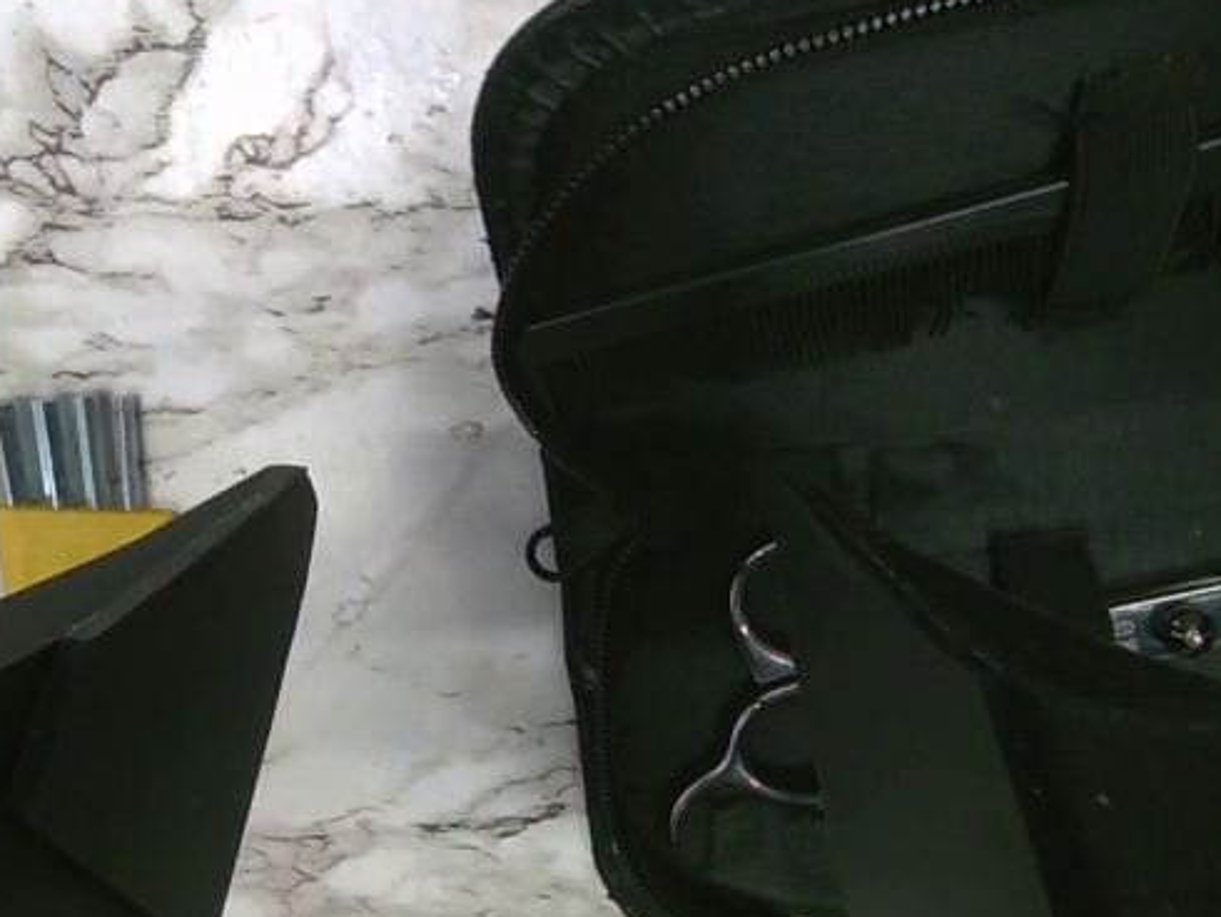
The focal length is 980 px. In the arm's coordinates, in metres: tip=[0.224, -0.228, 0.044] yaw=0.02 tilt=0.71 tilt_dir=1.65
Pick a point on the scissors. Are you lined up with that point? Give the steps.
Scissors: pixel (773, 669)
Where the gripper would land if lowered straight down: (552, 457)
Offset right in the picture ~ 0.040 m
Offset up in the picture ~ -0.037 m
Picture right, in the arm's axes = (cos(yaw), sin(yaw)) = (cos(0.02), sin(0.02)) = (1.000, 0.020)
Picture up, in the arm's axes = (-sin(yaw), cos(yaw)) = (-0.020, 1.000)
Move = offset right * picture right + offset up * picture up = 0.040 * (1.000, 0.020) + (-0.037) * (-0.020, 1.000) = (0.041, -0.036) m
New position = tip + move = (0.224, -0.228) + (0.041, -0.036) = (0.265, -0.264) m
Distance to move = sqrt(0.041**2 + (-0.036)**2) = 0.055 m
Lined up (within 0.02 m)? 0.055 >= 0.02, so no
